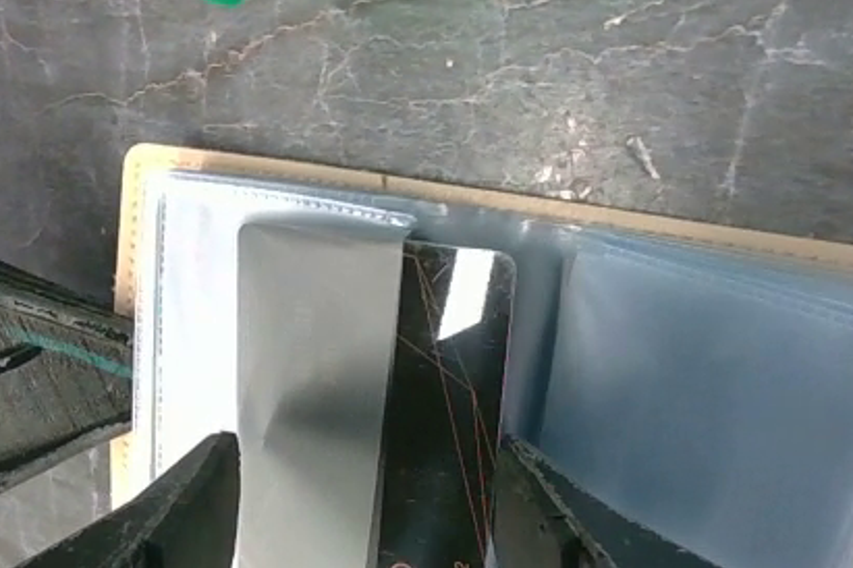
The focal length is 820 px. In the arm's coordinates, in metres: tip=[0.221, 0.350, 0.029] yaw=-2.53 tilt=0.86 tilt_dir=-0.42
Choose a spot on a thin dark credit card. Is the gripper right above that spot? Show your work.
Thin dark credit card: pixel (453, 320)
Going straight down, the gripper lands at: (362, 455)
Gap right in the picture ≈ 0.018 m
Gap up in the picture ≈ 0.026 m
Picture right, in the arm's axes = (cos(yaw), sin(yaw)) = (cos(-2.53), sin(-2.53)) = (-0.819, -0.574)
Picture up, in the arm's axes = (-sin(yaw), cos(yaw)) = (0.574, -0.819)
Move = gap right × picture right + gap up × picture up = 0.018 × (-0.819, -0.574) + 0.026 × (0.574, -0.819) = (0.000, -0.032) m
Goal = tip + move = (0.221, 0.350) + (0.000, -0.032) = (0.221, 0.318) m
Distance to move = √(0.000² + (-0.032)²) = 0.032 m
Lined up (within 0.02 m)? 0.032 ≥ 0.02, so no
